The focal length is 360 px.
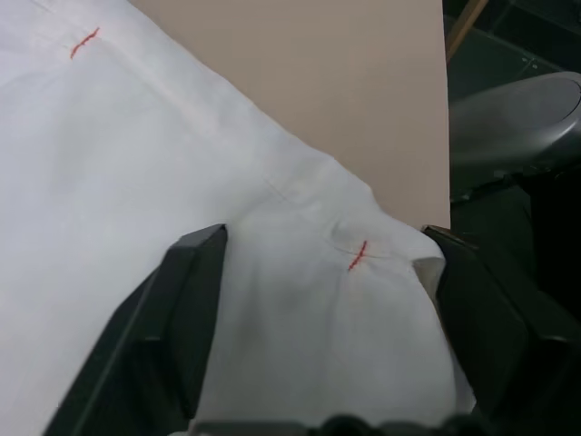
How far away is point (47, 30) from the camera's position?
4.53 inches

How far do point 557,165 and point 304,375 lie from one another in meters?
0.32

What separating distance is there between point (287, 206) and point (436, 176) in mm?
46

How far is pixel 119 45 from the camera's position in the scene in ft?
0.37

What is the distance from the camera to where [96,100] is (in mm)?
108

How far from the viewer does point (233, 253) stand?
0.320 ft

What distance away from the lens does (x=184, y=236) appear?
0.289 feet

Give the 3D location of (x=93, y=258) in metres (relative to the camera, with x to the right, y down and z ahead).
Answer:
(-0.052, 0.011, 0.094)

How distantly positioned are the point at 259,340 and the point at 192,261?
0.03 meters

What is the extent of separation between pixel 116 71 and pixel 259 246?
0.07m

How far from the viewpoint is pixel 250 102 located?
0.11m

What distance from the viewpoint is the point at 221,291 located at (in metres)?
0.09

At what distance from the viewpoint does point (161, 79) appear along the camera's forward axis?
11.2 cm

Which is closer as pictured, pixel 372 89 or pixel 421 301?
pixel 421 301

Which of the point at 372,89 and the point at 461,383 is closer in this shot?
the point at 461,383

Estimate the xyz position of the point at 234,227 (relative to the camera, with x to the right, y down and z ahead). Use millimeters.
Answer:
(-16, 3, 101)

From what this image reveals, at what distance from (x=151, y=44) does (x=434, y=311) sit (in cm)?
11.5

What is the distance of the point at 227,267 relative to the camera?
0.10m

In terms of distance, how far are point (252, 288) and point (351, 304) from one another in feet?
0.09

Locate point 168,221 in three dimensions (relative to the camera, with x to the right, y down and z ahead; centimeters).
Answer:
(-3.4, 0.1, 10.0)
